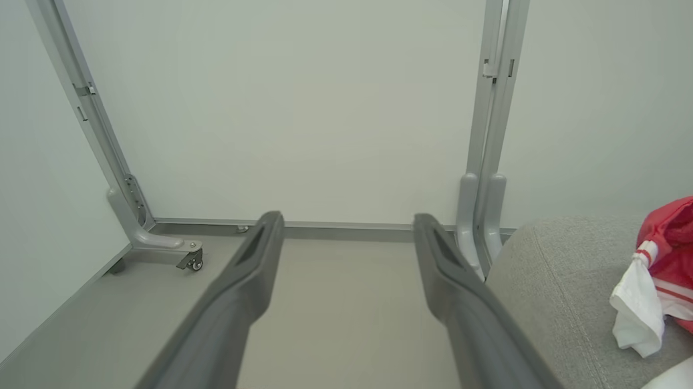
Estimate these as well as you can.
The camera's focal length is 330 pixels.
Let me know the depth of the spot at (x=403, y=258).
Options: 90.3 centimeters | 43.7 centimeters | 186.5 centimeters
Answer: 90.3 centimeters
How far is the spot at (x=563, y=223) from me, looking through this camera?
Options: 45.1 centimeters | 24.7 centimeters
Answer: 45.1 centimeters
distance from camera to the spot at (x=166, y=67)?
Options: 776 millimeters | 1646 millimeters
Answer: 776 millimeters
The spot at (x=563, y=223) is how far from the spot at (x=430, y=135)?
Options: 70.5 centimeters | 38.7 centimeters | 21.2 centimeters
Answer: 38.7 centimeters
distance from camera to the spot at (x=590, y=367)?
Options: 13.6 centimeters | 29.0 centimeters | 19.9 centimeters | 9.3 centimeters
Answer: 29.0 centimeters
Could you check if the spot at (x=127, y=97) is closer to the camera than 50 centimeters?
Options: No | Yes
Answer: No
